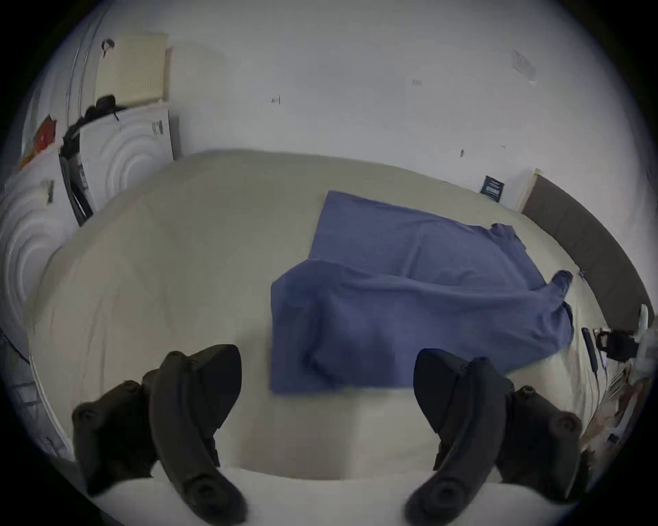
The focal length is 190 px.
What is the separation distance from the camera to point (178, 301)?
17.3cm

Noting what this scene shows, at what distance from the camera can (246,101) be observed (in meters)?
0.675

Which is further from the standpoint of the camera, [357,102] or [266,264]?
[357,102]

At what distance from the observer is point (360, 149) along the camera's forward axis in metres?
0.834

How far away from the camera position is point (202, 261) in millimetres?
221

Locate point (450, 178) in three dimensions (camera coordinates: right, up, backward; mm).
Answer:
(666, 470, -875)

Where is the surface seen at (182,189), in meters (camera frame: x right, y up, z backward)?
(-0.388, 0.197, -0.395)

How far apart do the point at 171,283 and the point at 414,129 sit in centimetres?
106.0

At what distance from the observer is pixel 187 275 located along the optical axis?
20.1 centimetres

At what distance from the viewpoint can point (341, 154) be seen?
85.8 cm

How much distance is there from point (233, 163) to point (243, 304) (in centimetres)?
63.1

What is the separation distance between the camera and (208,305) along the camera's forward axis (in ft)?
0.581

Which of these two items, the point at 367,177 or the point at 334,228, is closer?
the point at 334,228

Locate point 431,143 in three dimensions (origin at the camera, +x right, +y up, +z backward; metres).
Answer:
(0.514, 0.607, -0.770)

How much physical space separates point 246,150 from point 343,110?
0.517 meters

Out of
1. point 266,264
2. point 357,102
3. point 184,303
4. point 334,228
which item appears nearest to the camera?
point 184,303

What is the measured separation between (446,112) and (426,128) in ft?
0.491

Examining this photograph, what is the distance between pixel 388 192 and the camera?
1.626 feet

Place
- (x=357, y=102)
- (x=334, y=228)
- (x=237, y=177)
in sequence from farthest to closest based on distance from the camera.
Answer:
(x=357, y=102) > (x=237, y=177) > (x=334, y=228)

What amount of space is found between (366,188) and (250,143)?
73.7 cm

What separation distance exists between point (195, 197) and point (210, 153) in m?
0.658

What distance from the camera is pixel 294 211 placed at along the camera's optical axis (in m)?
0.341

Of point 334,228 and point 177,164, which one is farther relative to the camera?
point 177,164
